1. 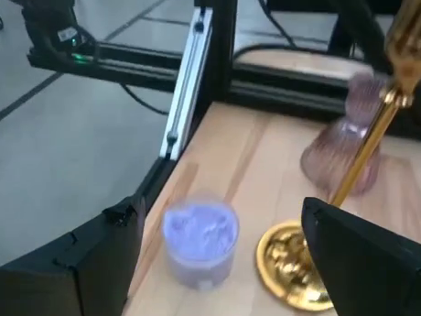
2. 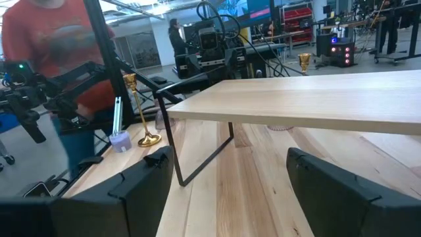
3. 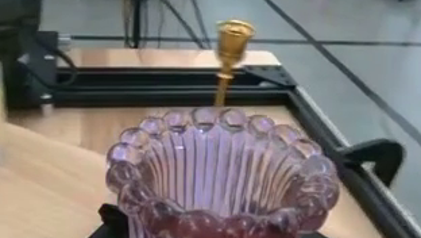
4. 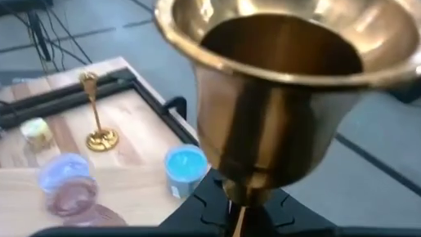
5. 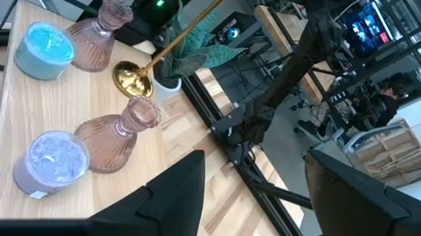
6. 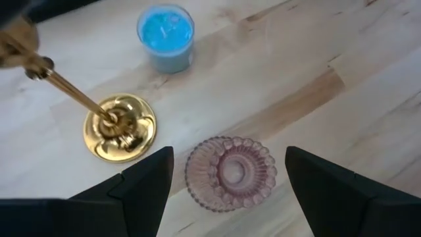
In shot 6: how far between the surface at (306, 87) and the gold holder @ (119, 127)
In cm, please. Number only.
19.6
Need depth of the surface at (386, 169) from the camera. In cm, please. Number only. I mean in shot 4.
166.2
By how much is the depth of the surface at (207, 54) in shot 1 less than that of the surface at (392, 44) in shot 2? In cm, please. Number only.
384.9
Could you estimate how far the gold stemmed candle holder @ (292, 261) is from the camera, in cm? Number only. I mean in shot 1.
21.6
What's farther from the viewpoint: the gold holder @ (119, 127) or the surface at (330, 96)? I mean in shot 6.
surface at (330, 96)
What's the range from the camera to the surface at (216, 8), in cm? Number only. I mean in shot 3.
366.0
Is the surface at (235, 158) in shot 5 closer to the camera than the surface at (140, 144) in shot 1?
yes
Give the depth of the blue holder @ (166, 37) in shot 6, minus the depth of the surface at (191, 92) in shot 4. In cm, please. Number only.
-201.1
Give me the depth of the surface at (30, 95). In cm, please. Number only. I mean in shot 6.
19.7
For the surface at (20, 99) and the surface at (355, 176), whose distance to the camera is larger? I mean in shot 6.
surface at (20, 99)
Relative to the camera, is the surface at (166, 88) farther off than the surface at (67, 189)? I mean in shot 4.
yes
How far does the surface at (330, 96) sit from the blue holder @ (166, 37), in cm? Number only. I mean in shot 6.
18.5
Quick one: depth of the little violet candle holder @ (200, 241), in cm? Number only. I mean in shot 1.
19.9
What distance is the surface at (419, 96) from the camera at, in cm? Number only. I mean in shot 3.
276.8
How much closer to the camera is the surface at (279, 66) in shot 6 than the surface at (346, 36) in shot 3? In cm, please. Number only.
319.7
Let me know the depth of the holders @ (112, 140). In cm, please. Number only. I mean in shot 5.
32.1
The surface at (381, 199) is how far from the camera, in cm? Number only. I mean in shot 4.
149.5
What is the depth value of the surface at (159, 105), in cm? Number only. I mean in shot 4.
65.0
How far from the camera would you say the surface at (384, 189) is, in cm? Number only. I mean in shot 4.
154.7
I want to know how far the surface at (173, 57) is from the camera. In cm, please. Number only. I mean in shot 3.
68.6
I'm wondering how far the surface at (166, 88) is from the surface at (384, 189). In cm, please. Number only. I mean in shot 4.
168.3
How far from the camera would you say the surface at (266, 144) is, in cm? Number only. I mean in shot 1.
32.2
